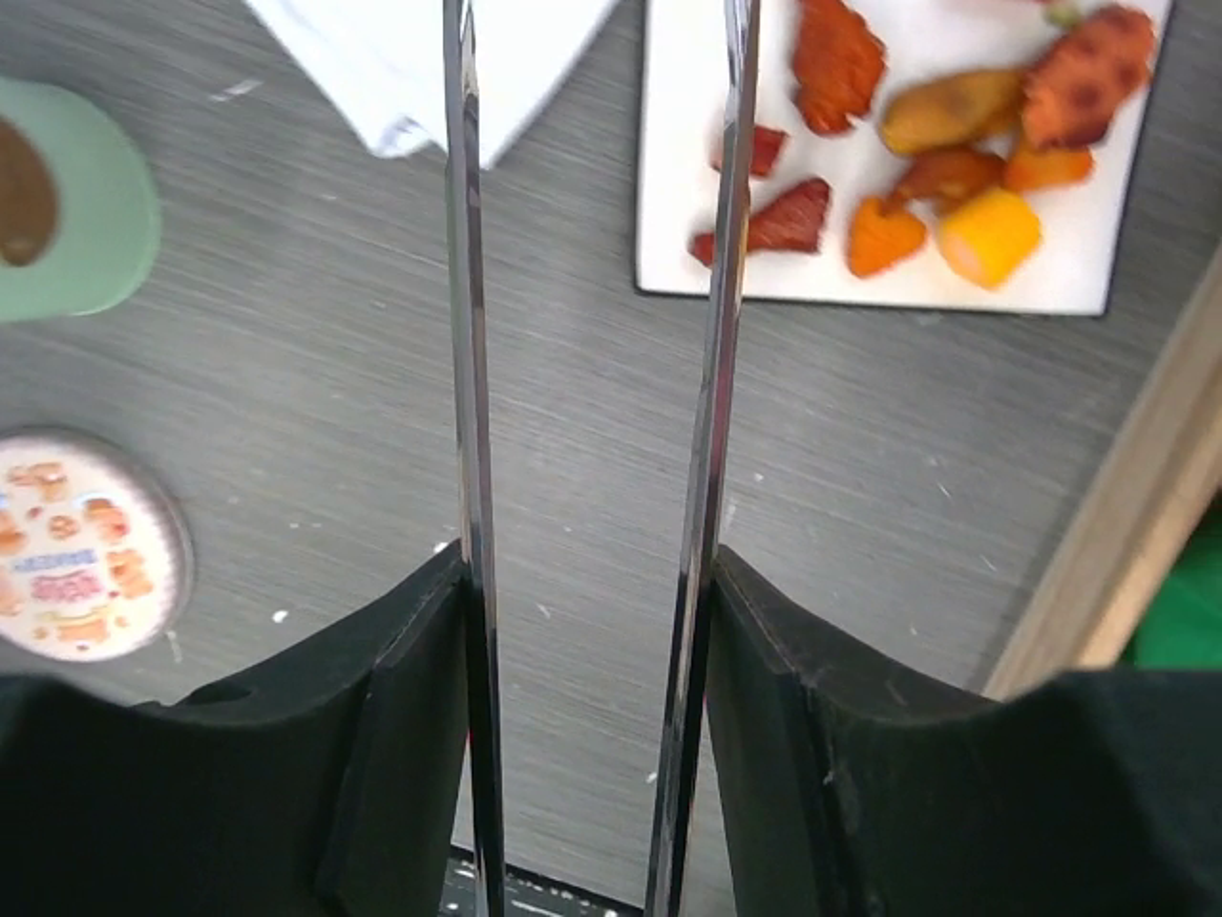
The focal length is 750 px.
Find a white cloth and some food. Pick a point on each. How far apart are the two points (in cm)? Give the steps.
White cloth: pixel (371, 52), depth ≈ 32.0 cm
Food: pixel (837, 62), depth ≈ 29.8 cm
Offset across the image ≈ 19.4 cm
Depth offset = 32.0 − 29.8 = 2.2 cm
Distance = √(offset across the image² + depth offset²) = √(19.4² + 2.2²) = 19.5 cm
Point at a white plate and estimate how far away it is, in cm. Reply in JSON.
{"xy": [936, 37], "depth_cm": 31.2}
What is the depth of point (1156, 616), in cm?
36.3
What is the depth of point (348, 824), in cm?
7.1
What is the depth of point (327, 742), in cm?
6.5
